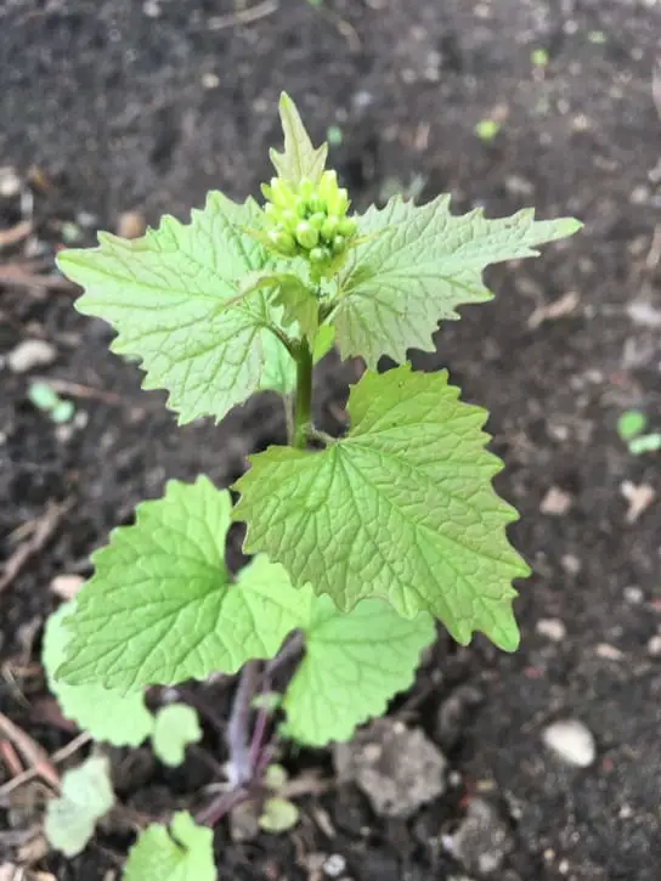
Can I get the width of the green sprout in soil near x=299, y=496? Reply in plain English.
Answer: 10.0 cm
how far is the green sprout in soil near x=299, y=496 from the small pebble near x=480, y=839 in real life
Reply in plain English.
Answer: Estimated: 14.7 cm.
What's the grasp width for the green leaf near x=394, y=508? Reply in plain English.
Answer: 5.1 cm wide.
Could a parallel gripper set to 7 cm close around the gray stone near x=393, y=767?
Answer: Yes.
